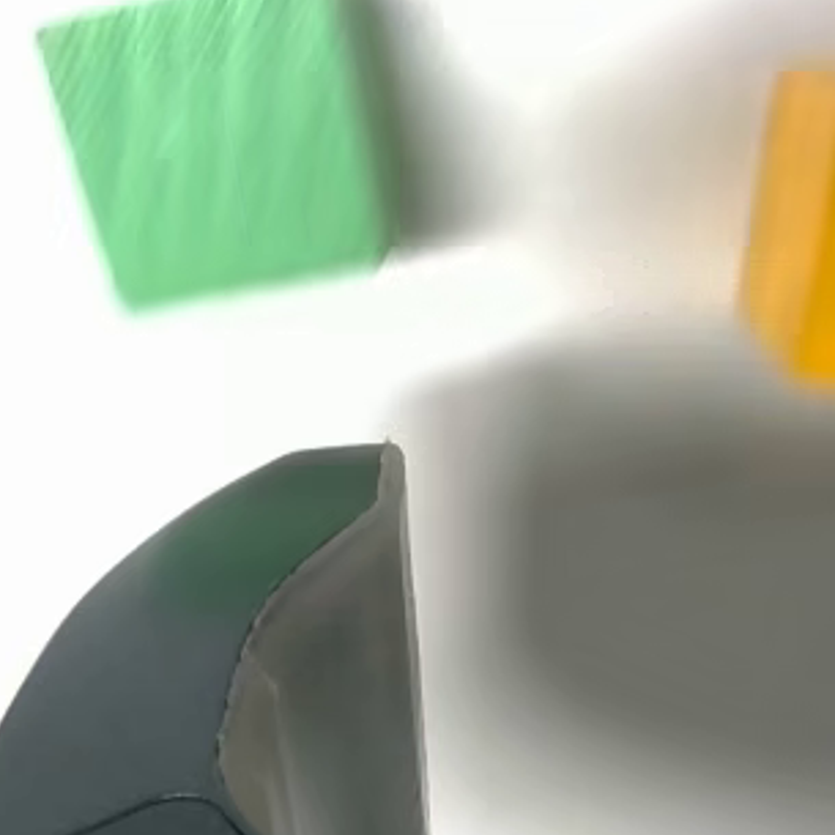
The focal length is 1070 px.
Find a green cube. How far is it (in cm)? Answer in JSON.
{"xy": [214, 102], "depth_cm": 13.8}
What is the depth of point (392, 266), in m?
0.185
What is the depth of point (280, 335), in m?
0.192
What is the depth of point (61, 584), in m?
0.220
